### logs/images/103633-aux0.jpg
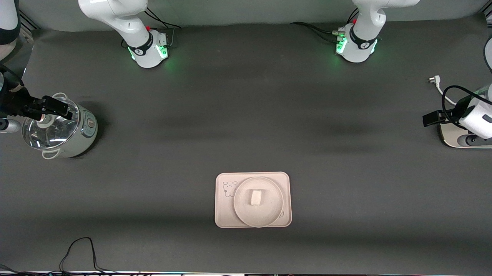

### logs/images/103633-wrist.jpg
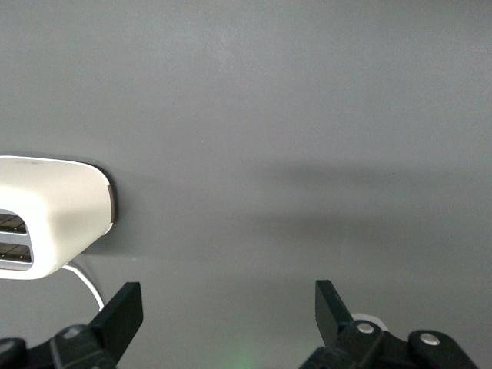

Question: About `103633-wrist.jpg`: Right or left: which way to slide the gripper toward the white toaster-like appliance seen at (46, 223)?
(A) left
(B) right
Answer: A

